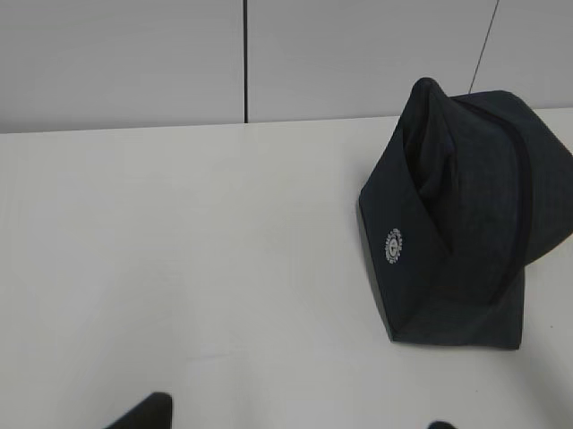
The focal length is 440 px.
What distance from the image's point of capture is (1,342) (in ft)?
1.14

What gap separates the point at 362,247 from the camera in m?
0.42

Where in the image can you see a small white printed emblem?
(394, 245)

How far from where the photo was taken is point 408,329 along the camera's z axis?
0.34m

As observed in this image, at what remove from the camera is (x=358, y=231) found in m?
0.44
